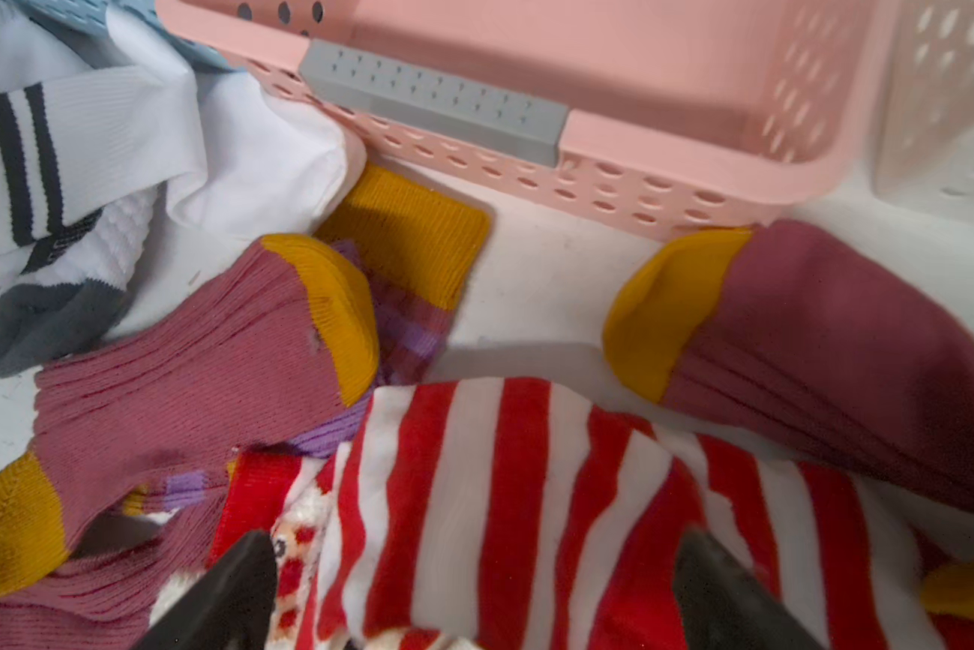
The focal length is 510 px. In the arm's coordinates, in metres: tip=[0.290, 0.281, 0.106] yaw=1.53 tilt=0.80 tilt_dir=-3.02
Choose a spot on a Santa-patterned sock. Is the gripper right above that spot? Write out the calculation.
Santa-patterned sock: at (489, 462)
Going straight down, the gripper lands at: (497, 529)
Offset right in the image ≈ -0.003 m
Offset up in the image ≈ 0.015 m
Image right, in the arm's axes = (cos(yaw), sin(yaw)) = (cos(1.53), sin(1.53)) = (0.041, 0.999)
Image up, in the arm's axes = (-sin(yaw), cos(yaw)) = (-0.999, 0.041)
Move = offset right × image right + offset up × image up = -0.003 × (0.041, 0.999) + 0.015 × (-0.999, 0.041) = (-0.015, -0.002) m
Target = tip + move = (0.290, 0.281) + (-0.015, -0.002) = (0.275, 0.279) m
Length of the move = √((-0.015)² + (-0.002)²) = 0.015 m
Lined up (within 0.02 m)? 0.015 < 0.02, so yes
